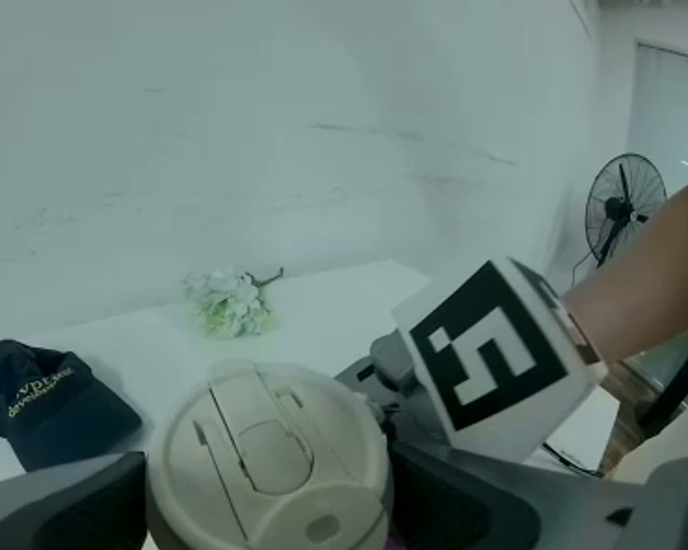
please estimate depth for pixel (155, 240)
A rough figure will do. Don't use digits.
forty-one centimetres
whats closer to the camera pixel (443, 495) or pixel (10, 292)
pixel (443, 495)
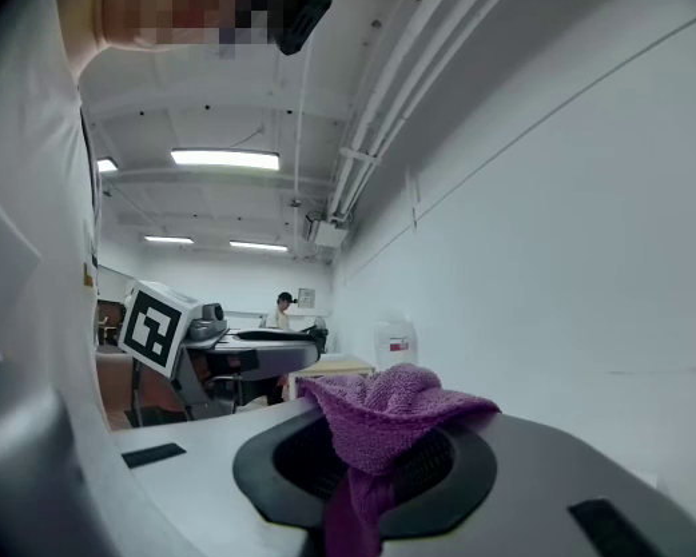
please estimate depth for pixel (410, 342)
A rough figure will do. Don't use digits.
one hundred forty-seven centimetres
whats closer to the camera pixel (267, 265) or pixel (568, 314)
pixel (568, 314)
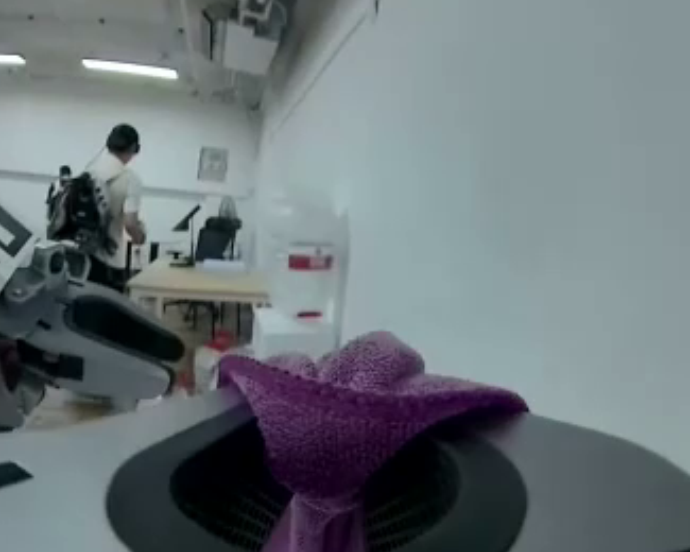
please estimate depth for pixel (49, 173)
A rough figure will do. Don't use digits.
three hundred thirty-one centimetres
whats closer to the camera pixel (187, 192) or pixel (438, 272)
pixel (438, 272)
